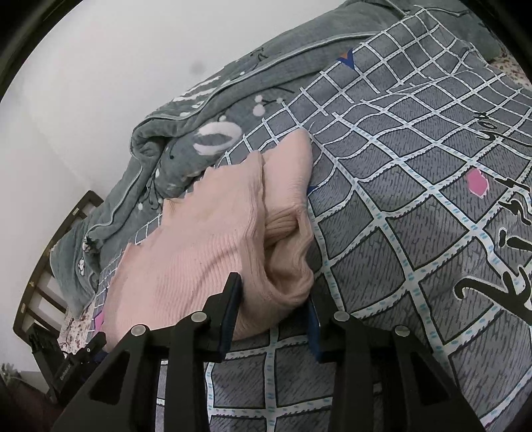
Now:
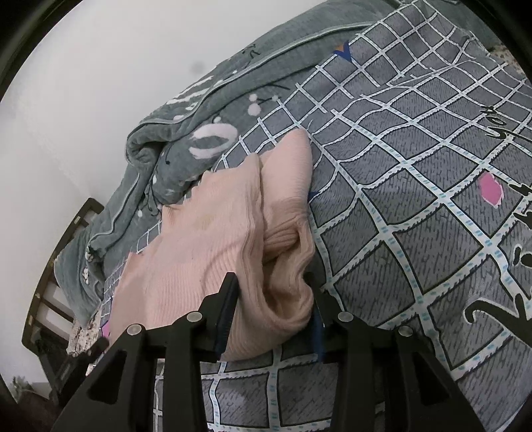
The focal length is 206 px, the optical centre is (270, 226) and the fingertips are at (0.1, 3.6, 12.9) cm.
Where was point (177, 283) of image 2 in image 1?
[177, 273]
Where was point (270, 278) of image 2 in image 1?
[270, 262]
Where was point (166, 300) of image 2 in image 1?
[164, 289]
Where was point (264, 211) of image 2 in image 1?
[266, 202]
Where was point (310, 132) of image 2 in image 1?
[311, 133]
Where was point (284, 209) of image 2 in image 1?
[285, 200]
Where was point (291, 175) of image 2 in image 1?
[292, 171]
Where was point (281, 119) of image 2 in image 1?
[284, 120]
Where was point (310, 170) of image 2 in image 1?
[310, 167]
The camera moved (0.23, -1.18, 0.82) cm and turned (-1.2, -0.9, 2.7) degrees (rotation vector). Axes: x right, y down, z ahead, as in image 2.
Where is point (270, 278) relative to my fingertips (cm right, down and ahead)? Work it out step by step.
Match in image 1: (270, 262)
Lens distortion: small
Corrected for the turn = (270, 262) rotated by (1.2, 0.9, -2.7) degrees = (275, 257)
Parallax in y = 257 - 278 = -21 px
Pixels from centre = 257 - 226 = 31 px
Depth = (focal length * move down - pixels from centre * move ahead) / parallax = (206 * (-1.18) - 31 * 0.82) / (-21) = (-243.08 - 25.42) / (-21) = -268.5 / (-21) = 12.8 cm
Right of the camera = (x - centre x) * depth / focal length = (270 - 270) * 12.8 / 206 = 0.0 cm
Down from the camera = (y - centre y) * depth / focal length = (278 - 226) * 12.8 / 206 = 3.2 cm
Offset = (right, down, depth) - fingertips = (0.0, 3.2, 12.8) - (0.1, 3.6, 12.9) = (-0.1, -0.4, -0.1) cm
Would the fingertips close on that exact spot? yes
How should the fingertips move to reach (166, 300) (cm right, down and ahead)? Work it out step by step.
Match in image 1: (164, 289)
Lens distortion: too large to triangulate
Estimated depth ≈ 15.1 cm
Right of the camera ≈ -8.9 cm
Down from the camera ≈ 6.3 cm
Offset = (right, down, depth) - fingertips = (-8.9, 6.3, 15.1) - (0.1, 3.6, 12.9) = (-9.0, 2.7, 2.2) cm
Would the fingertips close on that exact spot? no
